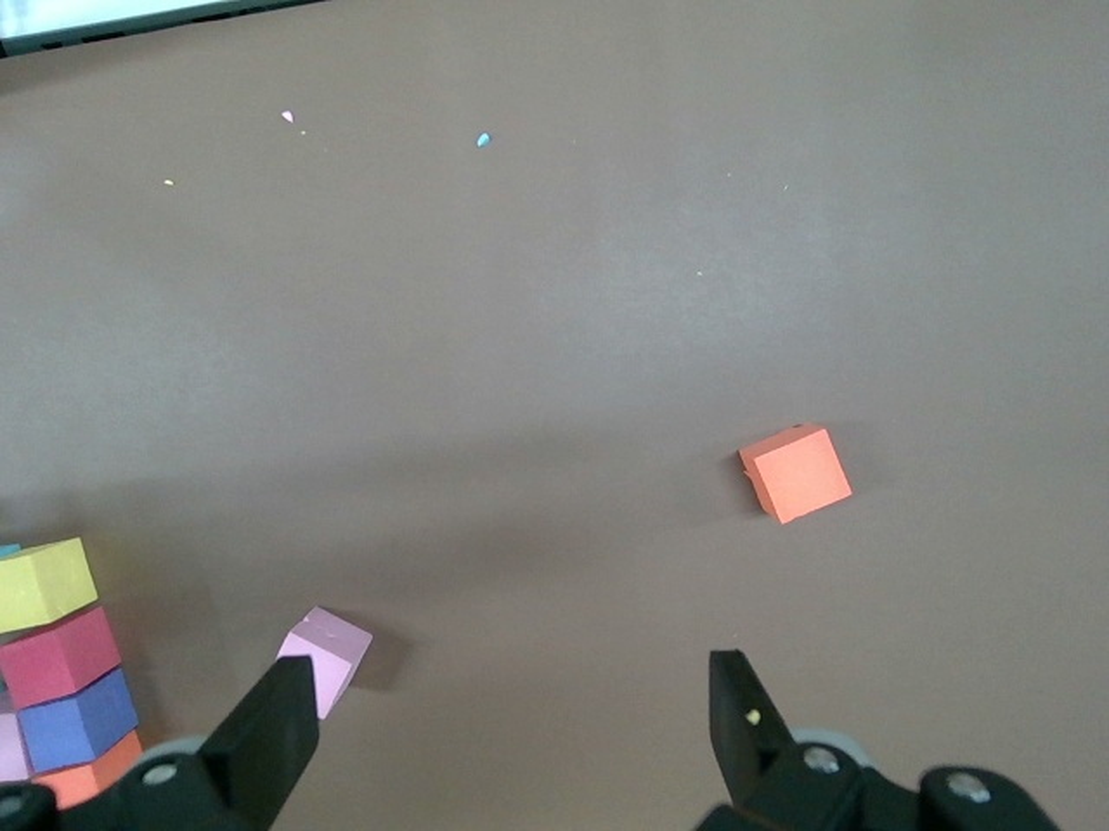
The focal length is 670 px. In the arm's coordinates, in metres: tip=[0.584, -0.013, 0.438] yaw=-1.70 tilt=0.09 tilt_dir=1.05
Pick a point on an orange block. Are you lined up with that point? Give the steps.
Orange block: pixel (794, 471)
Spot straight below the gripper: (583, 444)
Error right in the image ≈ 0.171 m
Error up in the image ≈ -0.016 m
Image right, in the arm's axes = (cos(yaw), sin(yaw)) = (cos(-1.70), sin(-1.70)) = (-0.129, -0.992)
Image up, in the arm's axes = (-sin(yaw), cos(yaw)) = (0.992, -0.129)
Move = error right × image right + error up × image up = 0.171 × (-0.129, -0.992) + (-0.016) × (0.992, -0.129) = (-0.038, -0.168) m
Goal = tip + move = (0.584, -0.013) + (-0.038, -0.168) = (0.546, -0.181) m
Length of the move = √((-0.038)² + (-0.168)²) = 0.172 m
Lined up (within 0.02 m)? 0.172 ≥ 0.02, so no
